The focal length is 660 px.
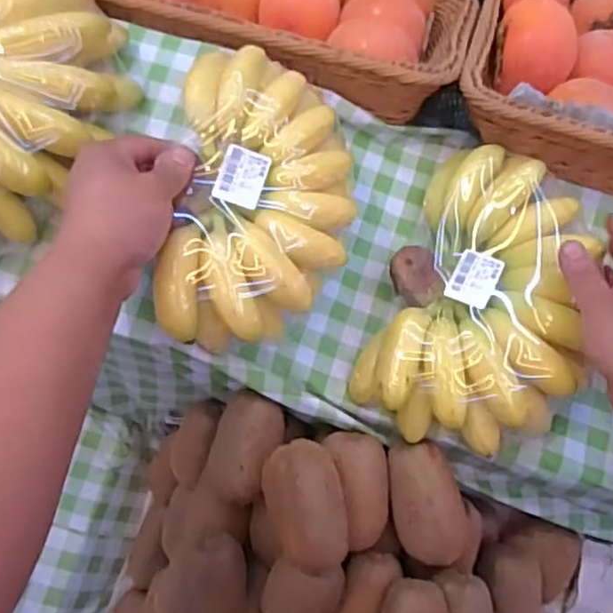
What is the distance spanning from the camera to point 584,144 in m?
0.479

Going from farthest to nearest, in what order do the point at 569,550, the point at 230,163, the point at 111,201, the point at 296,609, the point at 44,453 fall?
the point at 569,550 > the point at 296,609 > the point at 230,163 > the point at 111,201 > the point at 44,453

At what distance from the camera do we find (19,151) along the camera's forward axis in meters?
0.398

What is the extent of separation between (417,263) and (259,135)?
0.149 m

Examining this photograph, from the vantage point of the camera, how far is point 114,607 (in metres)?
0.591

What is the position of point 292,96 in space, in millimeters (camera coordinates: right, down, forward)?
(-10, -148, 455)

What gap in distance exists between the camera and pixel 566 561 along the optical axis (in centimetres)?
58.5

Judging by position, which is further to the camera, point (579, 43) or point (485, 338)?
point (579, 43)

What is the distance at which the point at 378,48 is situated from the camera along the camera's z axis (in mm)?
516

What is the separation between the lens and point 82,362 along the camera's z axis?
32.9cm

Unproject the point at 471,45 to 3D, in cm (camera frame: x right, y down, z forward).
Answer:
(12.8, -20.5, 51.5)

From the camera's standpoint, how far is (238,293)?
0.407m

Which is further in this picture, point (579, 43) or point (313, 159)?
point (579, 43)

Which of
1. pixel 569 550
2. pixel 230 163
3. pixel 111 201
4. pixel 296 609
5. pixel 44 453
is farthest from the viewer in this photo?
pixel 569 550

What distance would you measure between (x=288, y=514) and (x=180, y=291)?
0.539ft

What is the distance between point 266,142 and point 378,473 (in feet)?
0.811

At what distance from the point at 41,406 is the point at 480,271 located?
0.298 m

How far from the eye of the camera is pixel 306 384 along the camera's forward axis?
19.23 inches

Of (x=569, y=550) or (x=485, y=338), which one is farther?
(x=569, y=550)

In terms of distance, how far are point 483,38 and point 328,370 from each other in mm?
289

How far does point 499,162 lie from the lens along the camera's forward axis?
0.487 m

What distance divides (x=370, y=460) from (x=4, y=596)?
260mm

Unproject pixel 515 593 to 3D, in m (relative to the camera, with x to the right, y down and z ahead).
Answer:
(0.165, 0.227, 0.545)
